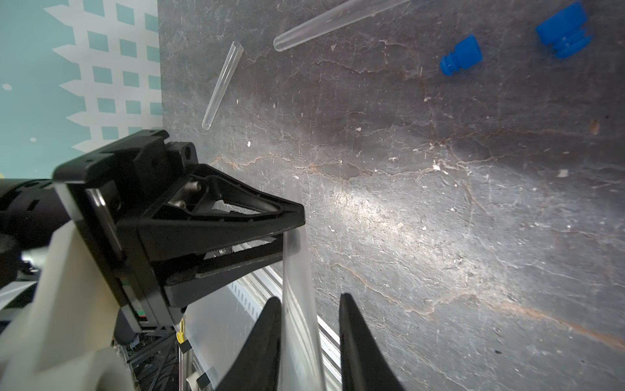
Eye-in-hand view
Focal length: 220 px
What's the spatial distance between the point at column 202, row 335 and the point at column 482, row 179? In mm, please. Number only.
711

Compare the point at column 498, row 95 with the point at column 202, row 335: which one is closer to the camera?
point at column 498, row 95

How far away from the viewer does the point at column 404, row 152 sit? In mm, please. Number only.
180

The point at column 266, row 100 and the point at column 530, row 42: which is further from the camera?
point at column 266, row 100

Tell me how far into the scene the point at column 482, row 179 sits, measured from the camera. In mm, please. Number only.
151

